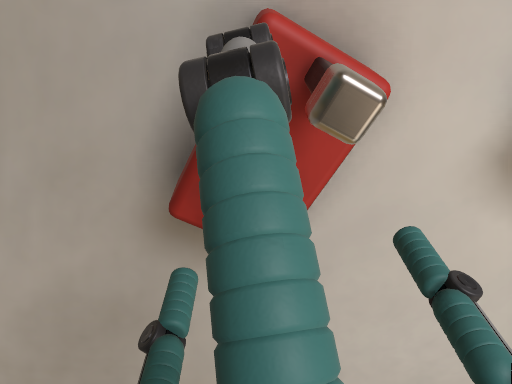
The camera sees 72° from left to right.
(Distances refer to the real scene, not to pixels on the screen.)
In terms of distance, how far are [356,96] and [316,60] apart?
63 millimetres

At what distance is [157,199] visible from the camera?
29.8cm

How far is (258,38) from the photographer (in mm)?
93

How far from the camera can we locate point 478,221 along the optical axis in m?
0.312

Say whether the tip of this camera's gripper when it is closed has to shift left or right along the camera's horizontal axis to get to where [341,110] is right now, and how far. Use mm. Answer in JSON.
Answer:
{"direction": "right", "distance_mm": 22}

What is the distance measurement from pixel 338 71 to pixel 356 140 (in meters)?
0.030

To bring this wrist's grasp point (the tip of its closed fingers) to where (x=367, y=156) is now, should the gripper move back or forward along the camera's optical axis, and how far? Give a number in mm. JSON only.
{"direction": "forward", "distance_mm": 103}

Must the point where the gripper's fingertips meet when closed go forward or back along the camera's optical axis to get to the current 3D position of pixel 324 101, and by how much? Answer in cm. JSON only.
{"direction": "back", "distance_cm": 3.6}

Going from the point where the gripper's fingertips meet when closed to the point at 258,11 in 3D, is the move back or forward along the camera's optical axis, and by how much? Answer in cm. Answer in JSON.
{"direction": "forward", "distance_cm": 5.0}

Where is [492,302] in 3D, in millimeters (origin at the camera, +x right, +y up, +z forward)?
(248, -116, 366)

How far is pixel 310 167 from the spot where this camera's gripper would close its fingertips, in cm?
6.1

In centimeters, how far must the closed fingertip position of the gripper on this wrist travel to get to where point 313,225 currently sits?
14.5

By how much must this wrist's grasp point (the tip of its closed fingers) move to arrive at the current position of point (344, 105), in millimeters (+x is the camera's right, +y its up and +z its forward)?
(23, 40, -37)

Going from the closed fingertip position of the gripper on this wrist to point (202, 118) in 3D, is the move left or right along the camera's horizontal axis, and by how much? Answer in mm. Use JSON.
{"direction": "left", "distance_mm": 21}

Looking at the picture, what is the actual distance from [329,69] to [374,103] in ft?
0.077

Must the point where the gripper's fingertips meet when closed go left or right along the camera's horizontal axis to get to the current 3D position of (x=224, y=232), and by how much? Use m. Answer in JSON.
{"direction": "left", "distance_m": 0.016}

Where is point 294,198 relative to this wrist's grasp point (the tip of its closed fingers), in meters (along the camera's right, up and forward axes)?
(-0.007, 0.005, -0.127)

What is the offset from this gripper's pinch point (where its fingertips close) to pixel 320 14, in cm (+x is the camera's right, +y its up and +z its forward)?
(3.0, 12.1, 5.2)

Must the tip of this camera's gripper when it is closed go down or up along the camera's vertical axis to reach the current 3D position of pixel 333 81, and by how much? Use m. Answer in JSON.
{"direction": "up", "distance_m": 0.049}

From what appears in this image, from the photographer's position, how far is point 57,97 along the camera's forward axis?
253 mm
